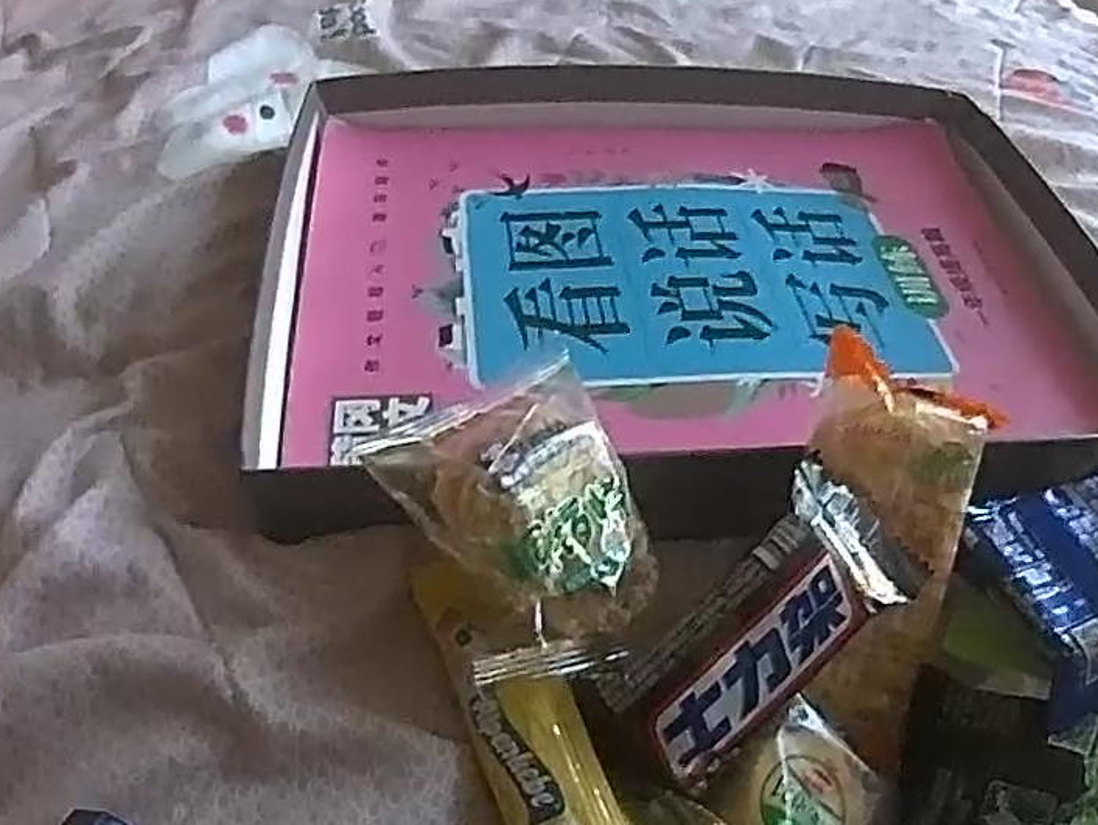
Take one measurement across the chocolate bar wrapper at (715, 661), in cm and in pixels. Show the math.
Real size ≈ 7.7 cm
Edges: (626, 745), (872, 515)
Apparent size = √((872 − 626)² + (745 − 515)²) = 337 px
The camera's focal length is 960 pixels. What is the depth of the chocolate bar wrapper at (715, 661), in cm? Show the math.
Distance from the camera = focal length × real size ÷ apparent size = 960 × 7.7 ÷ 337 = 21.9 cm
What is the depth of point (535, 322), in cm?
31.3
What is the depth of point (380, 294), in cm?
31.9
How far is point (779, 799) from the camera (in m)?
0.20
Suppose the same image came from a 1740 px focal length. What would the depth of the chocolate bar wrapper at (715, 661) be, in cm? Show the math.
Distance from the camera = focal length × real size ÷ apparent size = 1740 × 7.7 ÷ 337 = 39.8 cm
